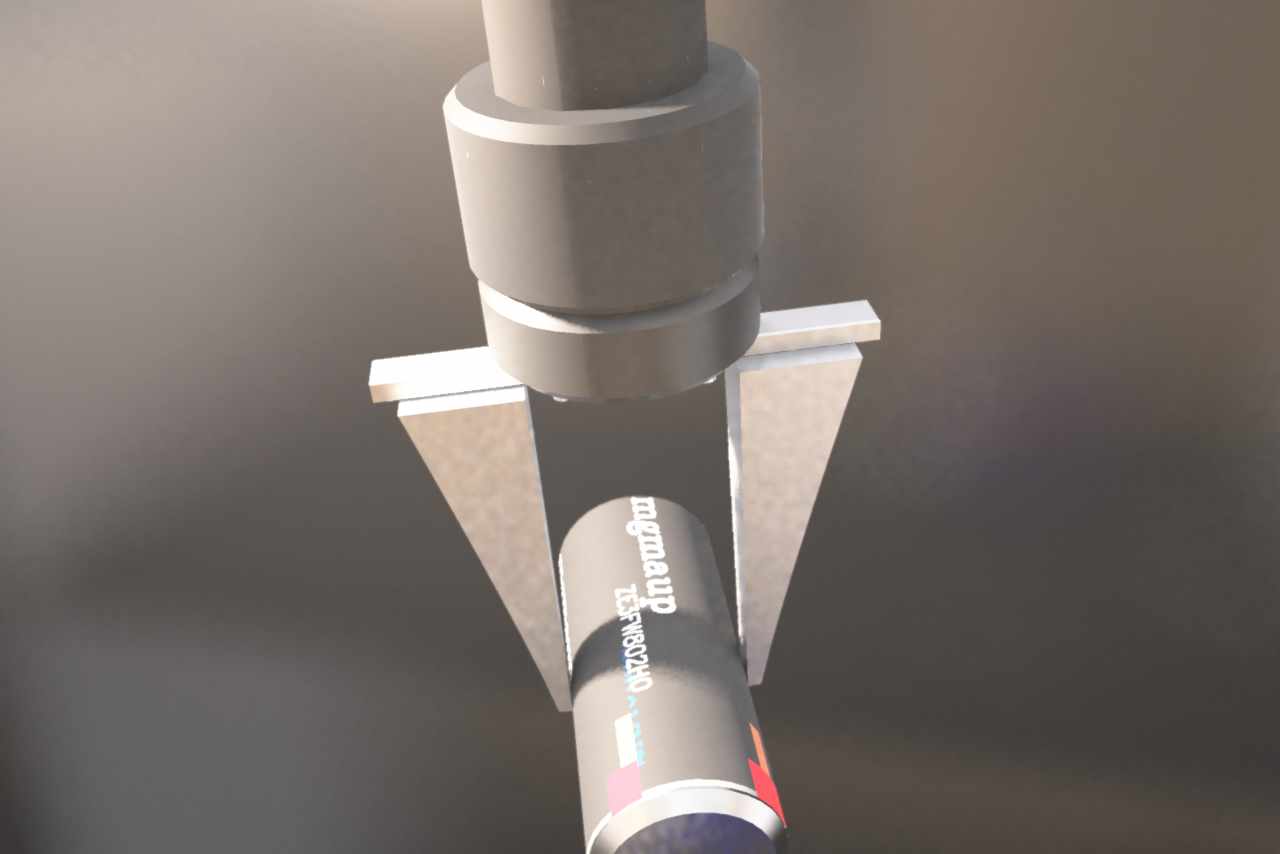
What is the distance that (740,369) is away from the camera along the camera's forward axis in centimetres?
30.0

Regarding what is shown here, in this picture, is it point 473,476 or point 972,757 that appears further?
point 972,757

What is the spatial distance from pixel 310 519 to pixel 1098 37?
43.9 centimetres

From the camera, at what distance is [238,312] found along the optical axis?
595 millimetres

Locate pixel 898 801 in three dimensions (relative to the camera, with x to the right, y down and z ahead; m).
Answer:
(0.136, 0.197, 0.637)

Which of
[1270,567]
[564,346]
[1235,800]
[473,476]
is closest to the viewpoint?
[564,346]

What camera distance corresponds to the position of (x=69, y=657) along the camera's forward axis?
728 millimetres

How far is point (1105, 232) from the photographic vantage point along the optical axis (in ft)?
1.600

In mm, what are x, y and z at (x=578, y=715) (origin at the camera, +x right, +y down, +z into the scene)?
(-18, 83, 350)

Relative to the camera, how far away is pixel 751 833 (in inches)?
12.15

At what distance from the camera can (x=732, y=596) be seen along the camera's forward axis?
0.604 metres

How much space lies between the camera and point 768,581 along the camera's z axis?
0.342m

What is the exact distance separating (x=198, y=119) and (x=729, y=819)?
411mm

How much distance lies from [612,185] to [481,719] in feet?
1.601

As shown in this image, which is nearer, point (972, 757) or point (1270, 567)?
point (1270, 567)

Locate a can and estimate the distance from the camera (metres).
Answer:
[661,690], 0.332 metres

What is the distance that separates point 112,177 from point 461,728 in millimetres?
342

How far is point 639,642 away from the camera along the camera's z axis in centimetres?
34.9
